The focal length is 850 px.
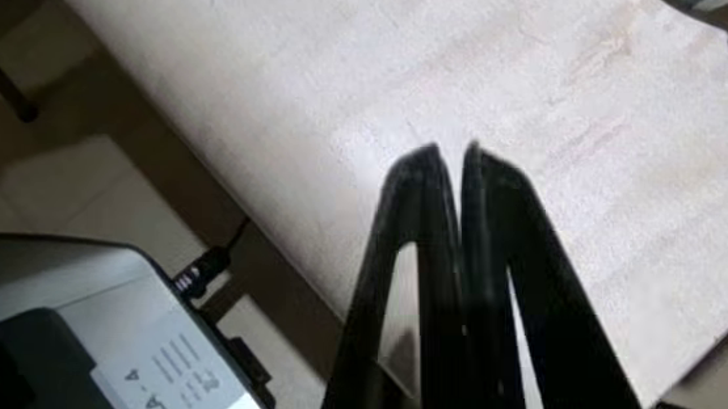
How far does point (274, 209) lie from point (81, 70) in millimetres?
959

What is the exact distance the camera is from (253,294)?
1.076 m

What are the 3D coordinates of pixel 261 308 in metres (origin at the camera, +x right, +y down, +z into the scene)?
(-0.129, 0.131, 1.072)

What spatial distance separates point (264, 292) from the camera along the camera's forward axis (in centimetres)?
107.8

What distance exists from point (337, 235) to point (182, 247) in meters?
0.857

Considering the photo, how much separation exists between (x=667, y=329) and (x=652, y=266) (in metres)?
0.019

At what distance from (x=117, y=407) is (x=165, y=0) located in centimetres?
56.3

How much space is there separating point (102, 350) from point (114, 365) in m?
0.017

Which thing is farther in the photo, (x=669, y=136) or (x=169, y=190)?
(x=169, y=190)

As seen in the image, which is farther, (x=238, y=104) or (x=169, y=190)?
(x=169, y=190)

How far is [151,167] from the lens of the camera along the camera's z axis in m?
1.110

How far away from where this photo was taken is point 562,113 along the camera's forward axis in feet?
0.846

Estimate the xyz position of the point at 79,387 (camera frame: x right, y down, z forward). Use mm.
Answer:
(-255, 164, 762)

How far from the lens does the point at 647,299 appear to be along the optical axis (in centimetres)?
24.3

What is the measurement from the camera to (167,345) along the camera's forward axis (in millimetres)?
767

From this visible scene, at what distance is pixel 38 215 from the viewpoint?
3.587 ft

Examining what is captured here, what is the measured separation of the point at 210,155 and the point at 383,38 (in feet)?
0.227

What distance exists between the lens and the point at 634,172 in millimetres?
253

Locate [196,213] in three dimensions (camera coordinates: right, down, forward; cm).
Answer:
(-21.7, 1.0, 109.6)

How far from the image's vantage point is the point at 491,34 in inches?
10.42
